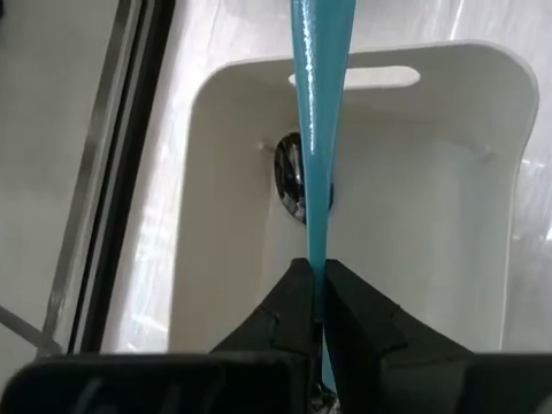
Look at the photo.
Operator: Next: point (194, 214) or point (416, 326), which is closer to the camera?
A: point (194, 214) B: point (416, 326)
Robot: B
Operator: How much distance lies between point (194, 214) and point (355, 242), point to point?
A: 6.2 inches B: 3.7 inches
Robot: B
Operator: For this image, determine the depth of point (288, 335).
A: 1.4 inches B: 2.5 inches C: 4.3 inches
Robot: B
